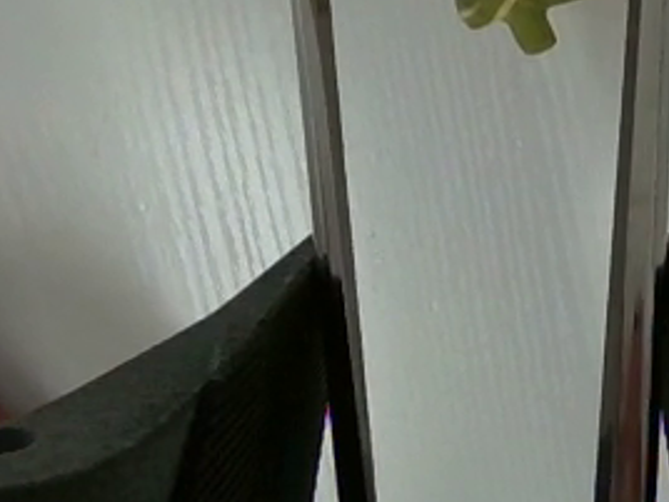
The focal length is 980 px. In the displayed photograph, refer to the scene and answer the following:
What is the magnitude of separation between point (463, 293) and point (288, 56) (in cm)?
7.9

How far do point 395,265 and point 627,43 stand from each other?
86 mm

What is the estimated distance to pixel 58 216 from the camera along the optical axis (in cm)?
28.4

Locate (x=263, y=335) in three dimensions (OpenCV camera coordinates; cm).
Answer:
(-0.7, 0.9, 10.9)

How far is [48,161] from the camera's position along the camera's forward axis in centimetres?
27.9

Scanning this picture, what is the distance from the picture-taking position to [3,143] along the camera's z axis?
0.919ft

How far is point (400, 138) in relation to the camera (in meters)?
0.256

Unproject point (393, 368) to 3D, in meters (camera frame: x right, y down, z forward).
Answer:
(0.017, 0.032, 0.278)

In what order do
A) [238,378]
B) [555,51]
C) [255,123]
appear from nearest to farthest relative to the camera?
1. [238,378]
2. [555,51]
3. [255,123]

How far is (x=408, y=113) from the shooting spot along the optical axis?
253 millimetres

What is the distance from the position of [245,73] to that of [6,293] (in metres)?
0.096

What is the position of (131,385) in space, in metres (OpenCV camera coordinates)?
(-0.018, 0.012, 0.097)

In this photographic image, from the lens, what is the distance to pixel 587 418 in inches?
10.67

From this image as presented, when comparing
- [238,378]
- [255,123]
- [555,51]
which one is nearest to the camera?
[238,378]

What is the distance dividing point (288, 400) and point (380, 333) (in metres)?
0.160

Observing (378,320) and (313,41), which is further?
(378,320)

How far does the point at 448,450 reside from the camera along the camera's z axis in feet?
0.928

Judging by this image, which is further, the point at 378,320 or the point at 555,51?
the point at 378,320

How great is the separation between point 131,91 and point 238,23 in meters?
0.035

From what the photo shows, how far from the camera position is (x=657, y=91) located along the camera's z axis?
23.7 cm

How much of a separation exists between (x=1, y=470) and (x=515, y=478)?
0.749ft

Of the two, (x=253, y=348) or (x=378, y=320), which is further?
(x=378, y=320)

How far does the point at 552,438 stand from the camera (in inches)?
10.83
